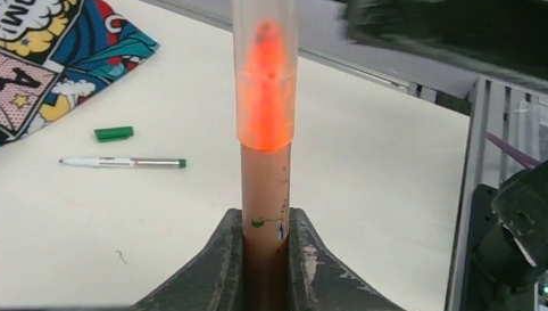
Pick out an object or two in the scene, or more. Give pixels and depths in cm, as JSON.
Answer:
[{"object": "translucent cap", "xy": [266, 7], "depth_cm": 8.6}, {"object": "green cap", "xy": [114, 133], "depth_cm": 54.3}, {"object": "orange pen", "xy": [266, 178], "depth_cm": 10.4}]

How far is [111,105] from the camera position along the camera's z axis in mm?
578

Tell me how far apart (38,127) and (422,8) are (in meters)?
0.50

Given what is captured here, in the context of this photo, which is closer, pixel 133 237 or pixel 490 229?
pixel 133 237

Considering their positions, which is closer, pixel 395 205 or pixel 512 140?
pixel 395 205

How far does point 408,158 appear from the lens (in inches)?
23.48

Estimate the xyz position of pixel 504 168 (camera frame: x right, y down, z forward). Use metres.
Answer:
(0.285, 0.016, 0.606)

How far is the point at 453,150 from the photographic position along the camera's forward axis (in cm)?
61.5

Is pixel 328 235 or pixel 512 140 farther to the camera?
pixel 512 140

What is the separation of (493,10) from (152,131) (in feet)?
1.55

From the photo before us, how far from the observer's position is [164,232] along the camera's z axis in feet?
1.59

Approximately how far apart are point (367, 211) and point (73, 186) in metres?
0.31

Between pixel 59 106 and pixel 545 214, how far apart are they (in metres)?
0.49

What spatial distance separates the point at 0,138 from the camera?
0.50 metres

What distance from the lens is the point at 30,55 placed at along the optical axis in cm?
56.8

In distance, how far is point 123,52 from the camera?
0.61 m

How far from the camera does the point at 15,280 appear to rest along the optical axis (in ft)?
1.42

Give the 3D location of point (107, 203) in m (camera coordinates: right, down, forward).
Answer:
(-0.169, 0.048, 0.497)
